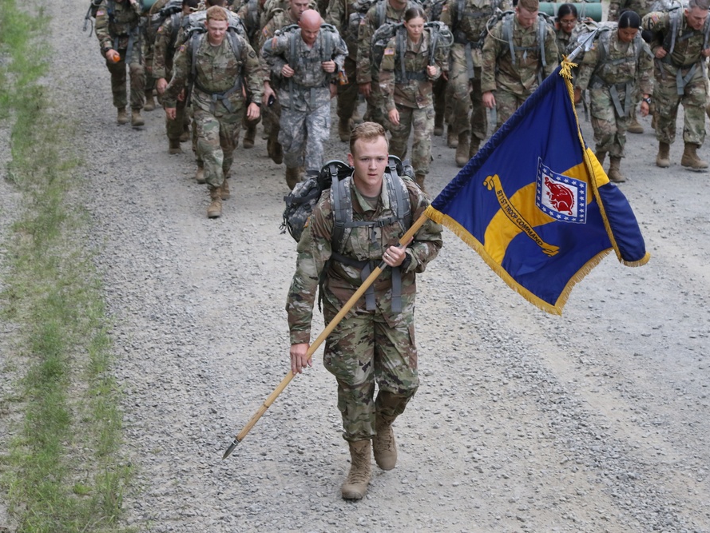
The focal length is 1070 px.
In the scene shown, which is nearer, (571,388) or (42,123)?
(571,388)

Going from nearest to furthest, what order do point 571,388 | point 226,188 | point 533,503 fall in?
point 533,503
point 571,388
point 226,188

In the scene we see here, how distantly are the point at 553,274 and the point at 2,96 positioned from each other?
11628mm

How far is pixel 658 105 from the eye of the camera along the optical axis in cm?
1259

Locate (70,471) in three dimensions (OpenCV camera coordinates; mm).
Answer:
(-1742, 1253, 6587)

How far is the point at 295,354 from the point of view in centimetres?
586

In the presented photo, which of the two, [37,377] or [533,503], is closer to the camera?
[533,503]

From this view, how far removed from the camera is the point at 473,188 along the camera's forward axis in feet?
19.5

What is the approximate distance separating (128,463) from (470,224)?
2.60 m

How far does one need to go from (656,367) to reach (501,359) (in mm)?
1114

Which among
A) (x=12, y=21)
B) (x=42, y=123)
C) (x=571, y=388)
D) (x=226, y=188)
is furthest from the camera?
(x=12, y=21)

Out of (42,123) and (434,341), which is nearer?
(434,341)

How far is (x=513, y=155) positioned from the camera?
19.2 ft

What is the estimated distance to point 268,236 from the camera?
10.5 m

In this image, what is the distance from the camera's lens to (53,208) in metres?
11.3

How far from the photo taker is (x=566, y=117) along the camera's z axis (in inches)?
222

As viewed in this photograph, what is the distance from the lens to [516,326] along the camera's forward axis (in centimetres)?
844

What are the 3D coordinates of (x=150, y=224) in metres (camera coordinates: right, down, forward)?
(-2.08, -0.42, 10.95)

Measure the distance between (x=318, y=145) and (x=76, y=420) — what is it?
4935mm

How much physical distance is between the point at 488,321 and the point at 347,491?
2.70 meters

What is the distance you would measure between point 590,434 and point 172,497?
105 inches

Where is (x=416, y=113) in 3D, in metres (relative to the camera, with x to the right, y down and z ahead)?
(0.66, -1.63, 11.39)

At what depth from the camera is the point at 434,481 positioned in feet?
21.1
